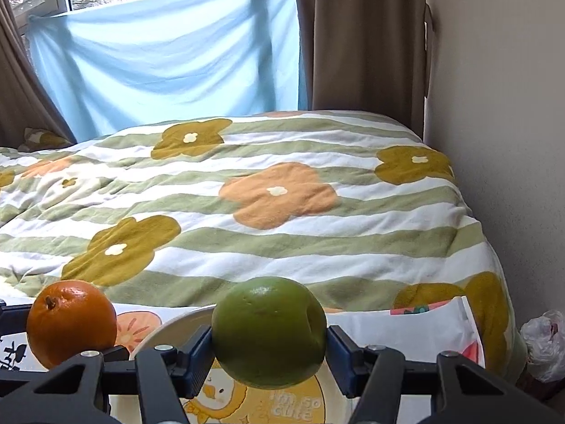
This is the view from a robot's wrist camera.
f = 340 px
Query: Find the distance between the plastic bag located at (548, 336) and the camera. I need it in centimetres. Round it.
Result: It's about 53 cm away.
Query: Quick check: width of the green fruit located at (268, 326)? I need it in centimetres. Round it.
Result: About 4 cm.
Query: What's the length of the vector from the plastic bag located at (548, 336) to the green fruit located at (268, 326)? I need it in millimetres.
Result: I'd say 749 mm.
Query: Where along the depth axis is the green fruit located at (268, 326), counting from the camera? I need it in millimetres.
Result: 120 mm or so.
